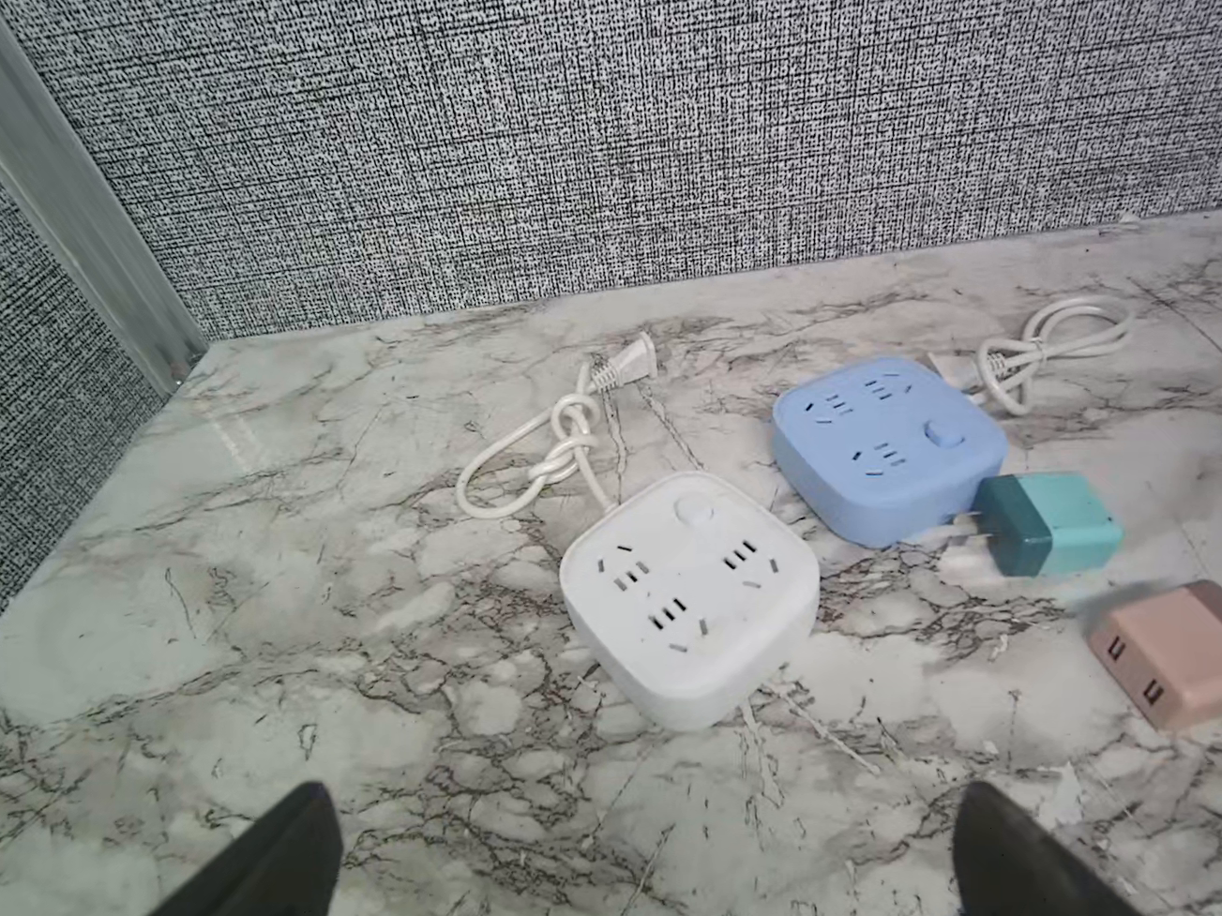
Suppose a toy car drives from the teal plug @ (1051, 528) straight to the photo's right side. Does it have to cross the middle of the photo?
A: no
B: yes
A
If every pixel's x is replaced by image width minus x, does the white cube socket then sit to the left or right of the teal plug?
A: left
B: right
B
